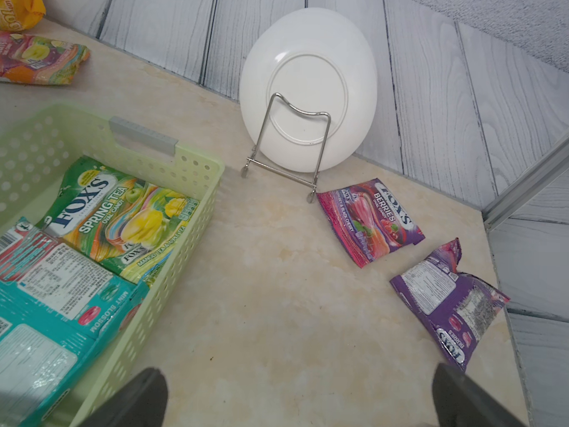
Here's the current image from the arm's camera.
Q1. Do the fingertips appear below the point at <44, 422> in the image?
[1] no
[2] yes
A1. 1

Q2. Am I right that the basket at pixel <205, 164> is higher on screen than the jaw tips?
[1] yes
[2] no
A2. 1

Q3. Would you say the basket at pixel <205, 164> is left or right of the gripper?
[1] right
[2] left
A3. 2

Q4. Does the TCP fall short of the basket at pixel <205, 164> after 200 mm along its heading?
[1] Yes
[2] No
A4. 1

